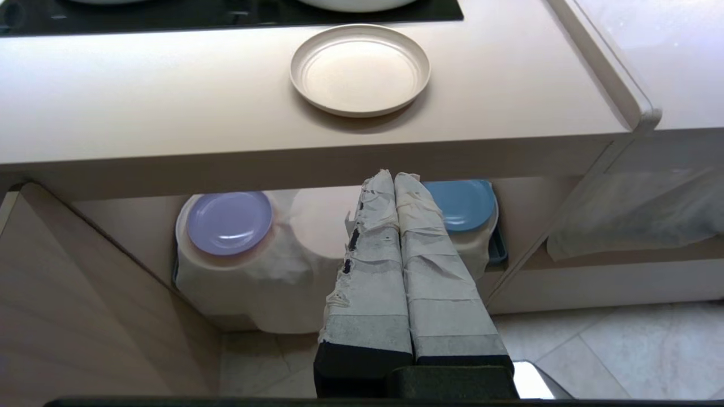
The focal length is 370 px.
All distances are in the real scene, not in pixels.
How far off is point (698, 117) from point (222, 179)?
667mm

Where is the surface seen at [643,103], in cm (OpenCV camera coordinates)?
(37.0, -13.6, 47.6)

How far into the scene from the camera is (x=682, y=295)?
3.902ft

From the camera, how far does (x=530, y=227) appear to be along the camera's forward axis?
77.5cm

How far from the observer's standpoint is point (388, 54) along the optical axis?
57.1cm

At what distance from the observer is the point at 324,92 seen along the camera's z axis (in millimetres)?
524

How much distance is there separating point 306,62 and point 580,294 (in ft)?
3.381

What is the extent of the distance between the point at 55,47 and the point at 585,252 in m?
1.184

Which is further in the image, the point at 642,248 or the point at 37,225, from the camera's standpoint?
the point at 642,248

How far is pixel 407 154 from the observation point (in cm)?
48.8

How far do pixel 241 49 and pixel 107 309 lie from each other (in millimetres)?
502

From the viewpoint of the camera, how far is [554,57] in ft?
1.892

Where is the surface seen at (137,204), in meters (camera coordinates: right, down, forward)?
(-0.450, -0.007, 0.733)

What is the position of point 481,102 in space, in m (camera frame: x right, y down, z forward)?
(0.168, -0.148, 0.516)

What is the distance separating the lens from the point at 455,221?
2.881 ft

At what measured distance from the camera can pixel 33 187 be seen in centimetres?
50.6

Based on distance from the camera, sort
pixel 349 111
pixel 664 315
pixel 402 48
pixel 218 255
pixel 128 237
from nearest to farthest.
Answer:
pixel 349 111
pixel 402 48
pixel 128 237
pixel 218 255
pixel 664 315

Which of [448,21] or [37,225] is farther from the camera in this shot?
[448,21]

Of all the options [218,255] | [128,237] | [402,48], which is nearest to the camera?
[402,48]

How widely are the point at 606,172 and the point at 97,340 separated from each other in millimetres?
867

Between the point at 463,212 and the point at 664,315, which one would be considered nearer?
the point at 463,212

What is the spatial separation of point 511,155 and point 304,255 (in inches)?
20.85

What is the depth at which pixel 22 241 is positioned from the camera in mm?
481
